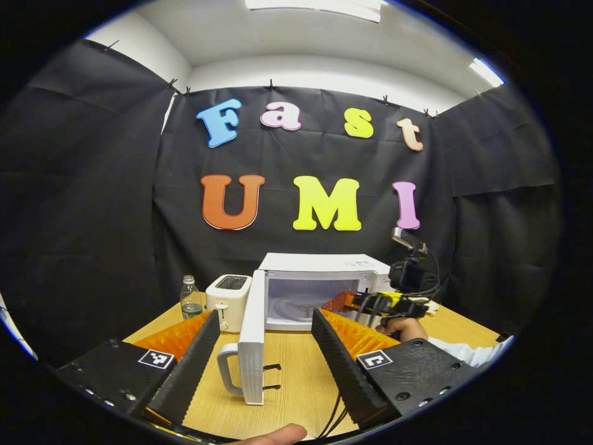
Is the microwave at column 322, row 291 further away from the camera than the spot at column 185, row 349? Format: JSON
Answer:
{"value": true}
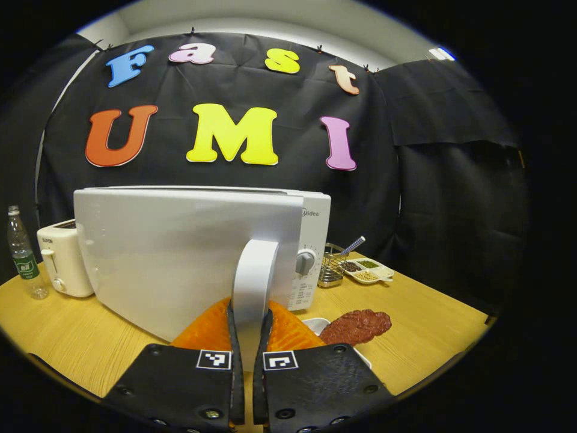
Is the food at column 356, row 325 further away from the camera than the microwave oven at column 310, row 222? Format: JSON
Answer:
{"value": false}
